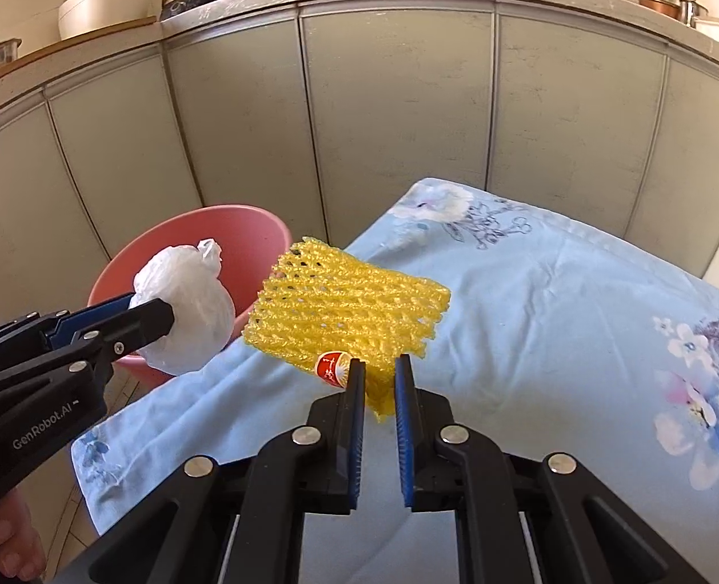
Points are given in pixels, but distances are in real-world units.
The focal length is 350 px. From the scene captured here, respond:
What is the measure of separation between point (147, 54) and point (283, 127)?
41.6 centimetres

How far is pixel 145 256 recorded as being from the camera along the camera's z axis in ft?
1.18

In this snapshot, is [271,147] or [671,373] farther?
[271,147]

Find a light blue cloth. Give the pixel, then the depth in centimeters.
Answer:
(577, 312), 23.7 centimeters

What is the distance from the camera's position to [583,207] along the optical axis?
69.7 centimetres

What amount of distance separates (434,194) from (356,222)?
0.54 metres

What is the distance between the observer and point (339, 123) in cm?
71.5

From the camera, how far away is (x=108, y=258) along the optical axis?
2.079 feet

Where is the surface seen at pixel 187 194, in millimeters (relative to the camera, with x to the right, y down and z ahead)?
(-487, -270, 880)

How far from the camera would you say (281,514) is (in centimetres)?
5.4

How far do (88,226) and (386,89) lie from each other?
68.8 centimetres

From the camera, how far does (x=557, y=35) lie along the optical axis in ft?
1.51

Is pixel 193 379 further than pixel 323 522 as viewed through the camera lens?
Yes

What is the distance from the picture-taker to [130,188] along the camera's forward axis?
0.67 m

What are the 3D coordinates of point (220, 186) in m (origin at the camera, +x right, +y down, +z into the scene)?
(-0.394, -0.293, 0.902)

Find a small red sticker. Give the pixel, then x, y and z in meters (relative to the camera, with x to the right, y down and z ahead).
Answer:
(332, 366), at (-0.010, 0.028, 0.131)

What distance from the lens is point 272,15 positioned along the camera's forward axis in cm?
55.8

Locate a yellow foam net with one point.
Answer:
(348, 309)

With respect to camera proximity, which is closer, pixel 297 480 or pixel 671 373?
pixel 297 480

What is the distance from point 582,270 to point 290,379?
25.6 cm
